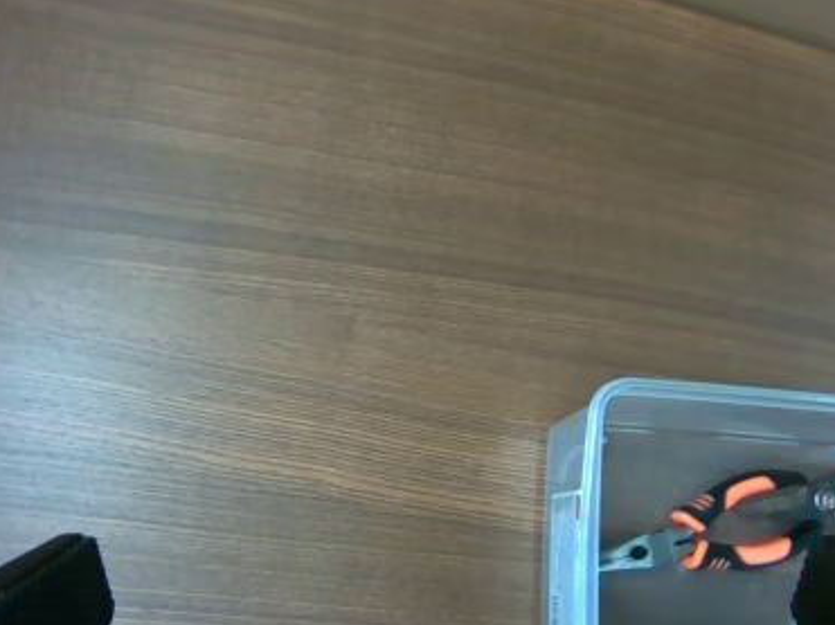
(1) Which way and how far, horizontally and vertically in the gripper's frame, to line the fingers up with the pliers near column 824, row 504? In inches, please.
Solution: Right by 8.6 in, then down by 8.8 in
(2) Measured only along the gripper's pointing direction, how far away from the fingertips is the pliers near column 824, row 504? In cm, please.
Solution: 27.1 cm
